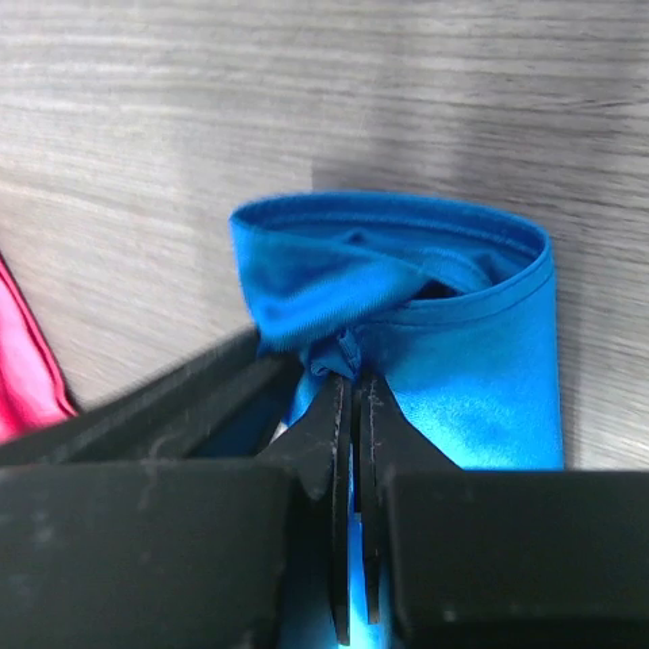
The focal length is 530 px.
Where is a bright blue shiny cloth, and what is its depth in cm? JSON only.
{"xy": [426, 291], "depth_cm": 12.8}
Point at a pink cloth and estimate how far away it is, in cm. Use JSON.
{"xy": [14, 386], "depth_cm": 30.0}
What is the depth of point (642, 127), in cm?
10.5
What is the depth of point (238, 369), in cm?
12.8
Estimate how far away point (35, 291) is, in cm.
25.6
